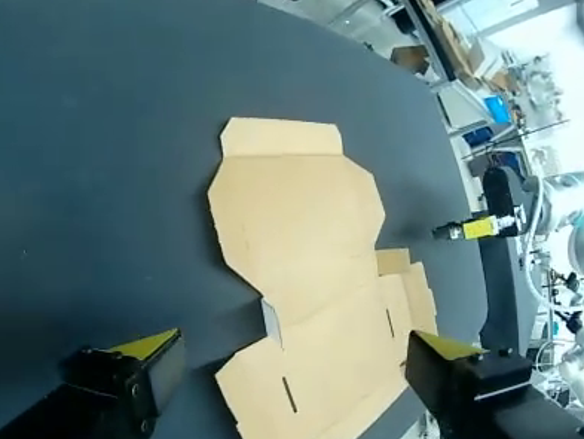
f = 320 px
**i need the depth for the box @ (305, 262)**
33.7 cm.

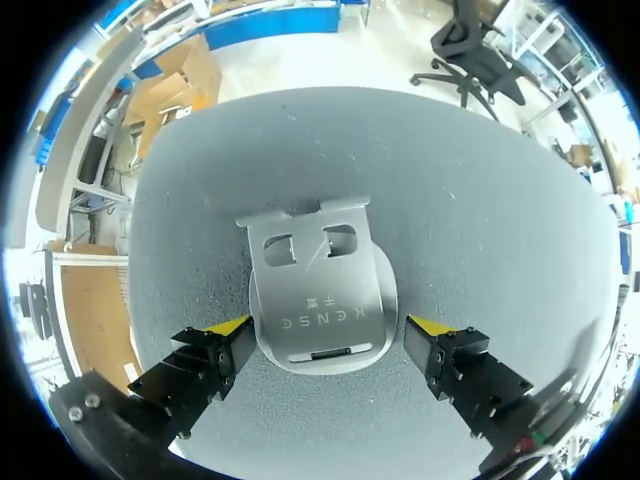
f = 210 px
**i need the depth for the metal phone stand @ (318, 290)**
9.8 cm.

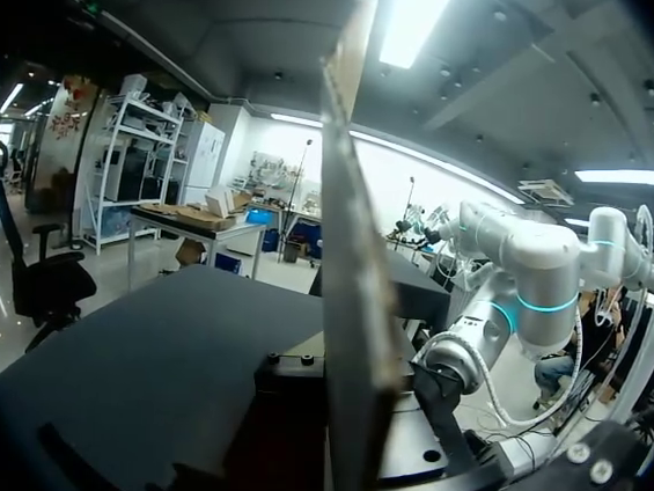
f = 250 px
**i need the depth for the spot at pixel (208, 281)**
63.2 cm.

